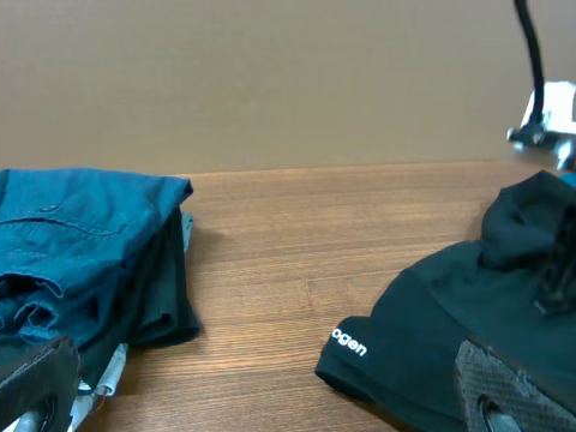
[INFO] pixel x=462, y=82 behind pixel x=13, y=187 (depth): 22.7 centimeters.
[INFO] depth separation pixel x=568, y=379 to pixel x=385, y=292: 7.1 centimeters.
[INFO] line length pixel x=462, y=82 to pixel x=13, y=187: 60.0 centimeters.
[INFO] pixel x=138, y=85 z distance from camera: 52.9 centimeters.
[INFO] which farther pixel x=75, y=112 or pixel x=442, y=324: Pixel x=75, y=112.
